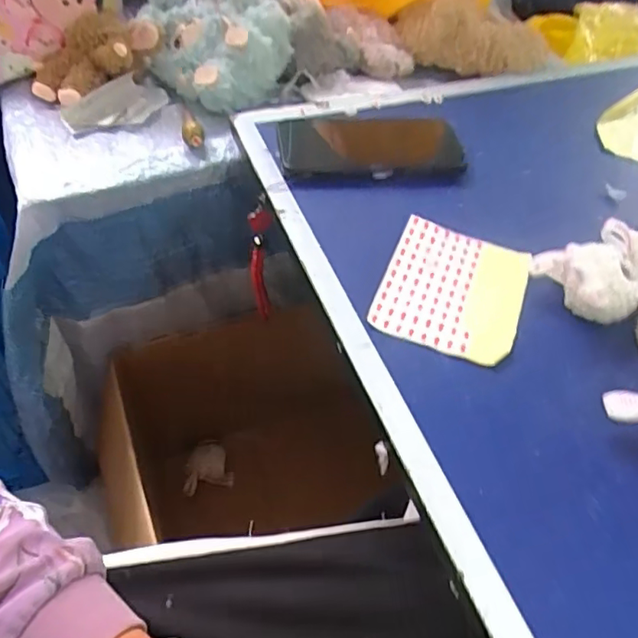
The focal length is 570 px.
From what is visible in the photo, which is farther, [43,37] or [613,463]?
[43,37]

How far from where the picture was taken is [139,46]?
589 millimetres

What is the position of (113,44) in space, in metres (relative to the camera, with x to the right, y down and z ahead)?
(-0.197, -0.263, 0.546)

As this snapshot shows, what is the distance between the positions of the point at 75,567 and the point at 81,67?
0.463 m

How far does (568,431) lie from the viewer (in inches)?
13.60

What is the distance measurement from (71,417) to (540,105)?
24.23 inches

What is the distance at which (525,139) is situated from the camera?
0.541 metres

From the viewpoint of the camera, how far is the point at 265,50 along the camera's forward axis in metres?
0.558

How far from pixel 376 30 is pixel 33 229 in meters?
0.439

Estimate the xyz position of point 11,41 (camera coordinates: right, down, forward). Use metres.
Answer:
(-0.300, -0.270, 0.554)

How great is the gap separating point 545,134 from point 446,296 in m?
0.241

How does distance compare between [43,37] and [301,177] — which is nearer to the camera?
[301,177]

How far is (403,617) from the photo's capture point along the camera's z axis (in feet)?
1.153

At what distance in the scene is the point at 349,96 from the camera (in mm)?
600

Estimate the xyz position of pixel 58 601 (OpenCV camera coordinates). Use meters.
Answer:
(-0.127, 0.138, 0.277)

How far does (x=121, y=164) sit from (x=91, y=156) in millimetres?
29

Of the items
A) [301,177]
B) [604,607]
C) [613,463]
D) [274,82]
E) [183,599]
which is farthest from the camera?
[274,82]

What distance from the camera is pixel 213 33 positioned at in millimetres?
577

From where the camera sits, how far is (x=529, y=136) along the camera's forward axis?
543 mm

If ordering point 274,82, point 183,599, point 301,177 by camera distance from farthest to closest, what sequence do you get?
point 274,82
point 301,177
point 183,599

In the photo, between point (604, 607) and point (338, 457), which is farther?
point (338, 457)

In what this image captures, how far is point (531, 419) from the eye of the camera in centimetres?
34.8

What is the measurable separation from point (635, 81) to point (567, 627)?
1.884ft
